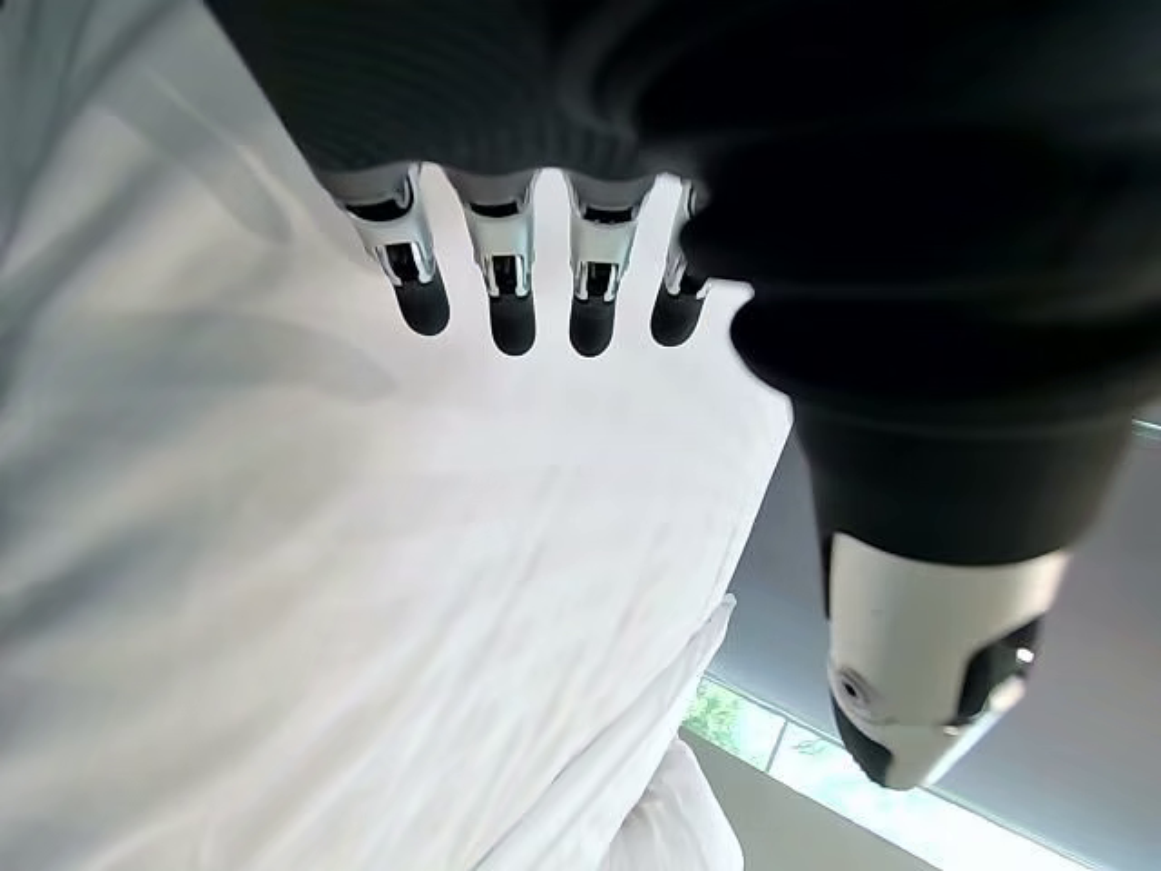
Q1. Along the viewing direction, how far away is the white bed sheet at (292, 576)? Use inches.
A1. 8.0 inches

